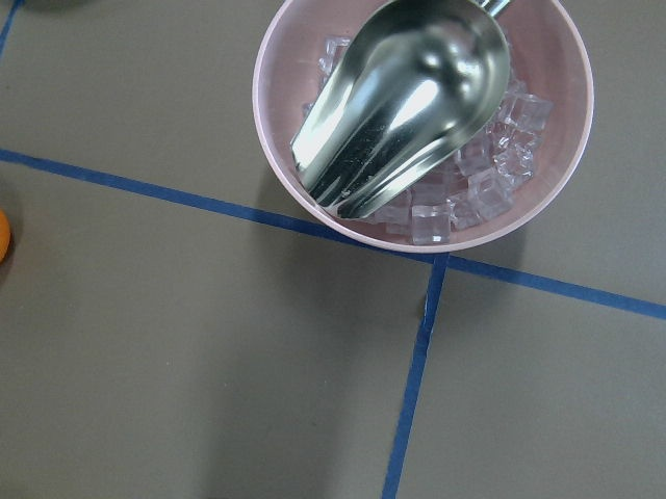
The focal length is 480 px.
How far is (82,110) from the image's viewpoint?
1.302 ft

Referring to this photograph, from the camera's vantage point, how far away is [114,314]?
0.367 meters

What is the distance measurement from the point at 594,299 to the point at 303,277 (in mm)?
215

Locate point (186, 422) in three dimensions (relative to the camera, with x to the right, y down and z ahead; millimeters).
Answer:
(-108, 127, 351)

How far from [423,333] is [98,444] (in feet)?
0.824

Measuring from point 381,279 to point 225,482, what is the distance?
184 mm

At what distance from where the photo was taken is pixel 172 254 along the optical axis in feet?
1.223

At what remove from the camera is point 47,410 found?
35.7 centimetres

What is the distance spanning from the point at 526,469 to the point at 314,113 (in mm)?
283

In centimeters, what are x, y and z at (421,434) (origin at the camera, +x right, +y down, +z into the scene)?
(6.2, 13.2, 34.2)

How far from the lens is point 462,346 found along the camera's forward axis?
351 mm

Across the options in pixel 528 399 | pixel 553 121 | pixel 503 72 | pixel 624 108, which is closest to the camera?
pixel 503 72

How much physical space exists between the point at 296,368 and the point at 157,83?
0.258 m

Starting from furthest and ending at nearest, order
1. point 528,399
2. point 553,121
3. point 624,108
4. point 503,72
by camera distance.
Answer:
point 624,108, point 528,399, point 553,121, point 503,72

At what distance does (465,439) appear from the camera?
0.340 metres

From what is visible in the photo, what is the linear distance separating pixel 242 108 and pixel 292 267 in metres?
0.137

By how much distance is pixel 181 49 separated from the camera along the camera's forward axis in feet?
1.320

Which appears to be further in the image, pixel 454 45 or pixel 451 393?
pixel 451 393

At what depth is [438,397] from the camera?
13.60 inches

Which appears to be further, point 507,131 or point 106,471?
point 106,471

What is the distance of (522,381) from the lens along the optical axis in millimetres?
345

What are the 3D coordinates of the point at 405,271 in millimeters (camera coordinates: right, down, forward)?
(53, 18, 362)

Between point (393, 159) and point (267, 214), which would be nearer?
point (393, 159)
